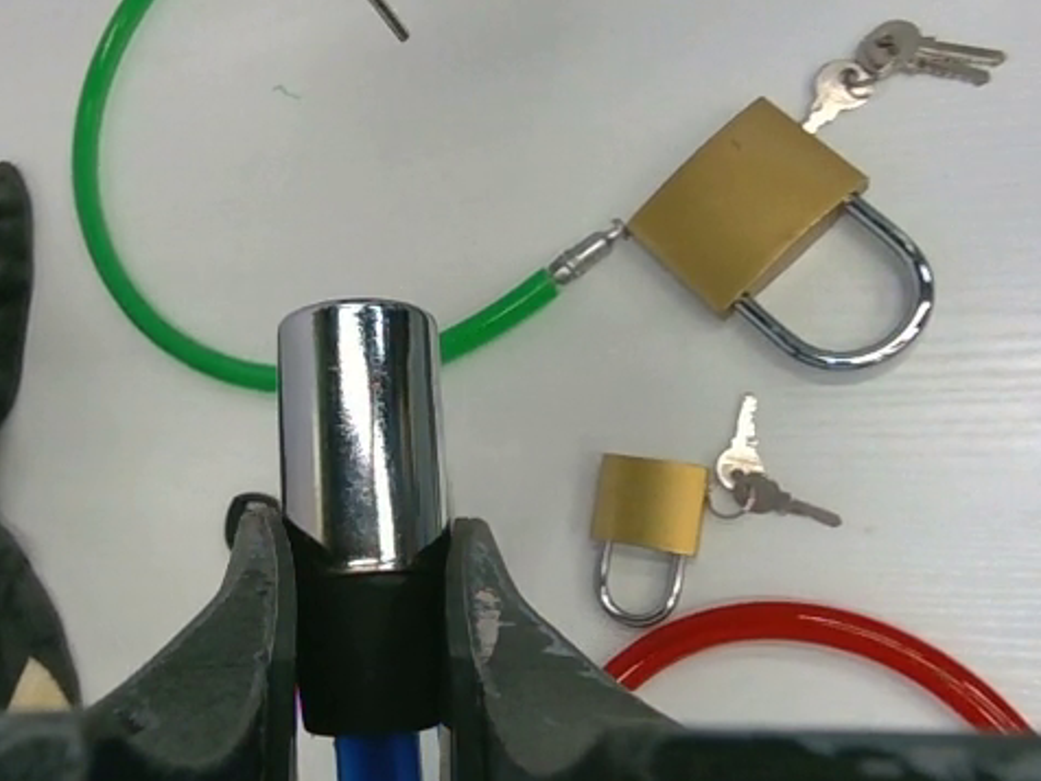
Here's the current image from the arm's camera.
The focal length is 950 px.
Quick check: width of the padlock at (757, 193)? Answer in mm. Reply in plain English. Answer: Edge to edge, the padlock at (757, 193) spans 60 mm.
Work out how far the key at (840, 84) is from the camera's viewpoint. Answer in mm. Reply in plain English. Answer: The key at (840, 84) has a depth from the camera of 338 mm.
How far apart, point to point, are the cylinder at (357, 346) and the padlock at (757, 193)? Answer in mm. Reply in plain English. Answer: In the real scene, the cylinder at (357, 346) and the padlock at (757, 193) are separated by 246 mm, point to point.
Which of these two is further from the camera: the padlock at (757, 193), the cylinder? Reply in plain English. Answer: Of the pair the padlock at (757, 193) and the cylinder, the one farther out is the padlock.
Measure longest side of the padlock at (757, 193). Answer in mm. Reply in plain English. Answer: The estimated length of the padlock at (757, 193) is 97 mm.
